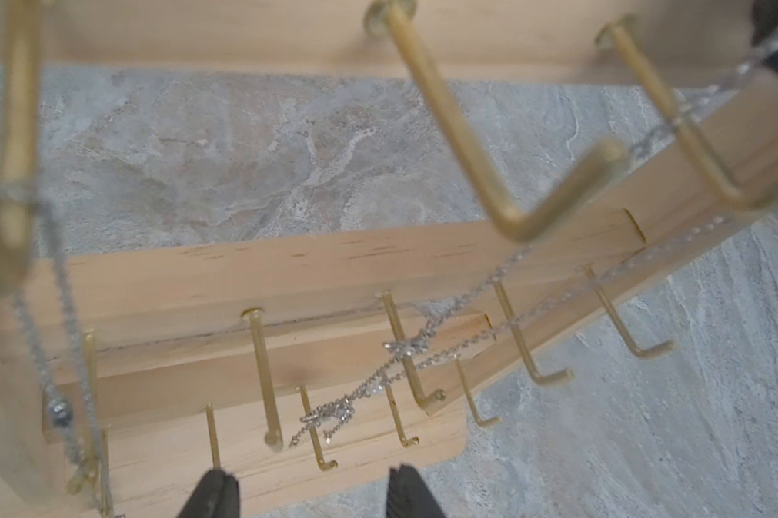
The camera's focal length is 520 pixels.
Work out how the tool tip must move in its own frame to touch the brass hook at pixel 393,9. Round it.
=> right by 1 centimeter, up by 8 centimeters, forward by 0 centimeters
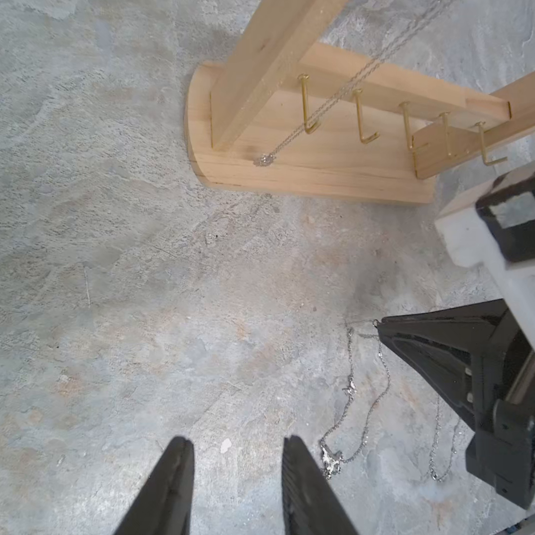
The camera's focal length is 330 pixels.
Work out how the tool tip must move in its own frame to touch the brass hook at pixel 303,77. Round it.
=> right by 4 centimeters, up by 9 centimeters, forward by 14 centimeters
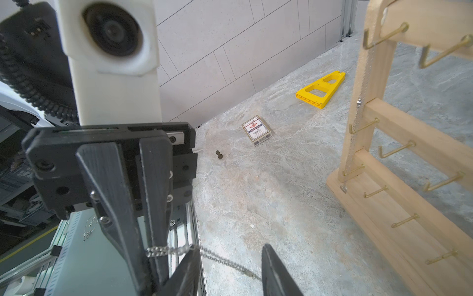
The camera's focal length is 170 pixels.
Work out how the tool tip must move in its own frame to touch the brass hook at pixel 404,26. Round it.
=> right by 13 centimeters, up by 11 centimeters, forward by 9 centimeters
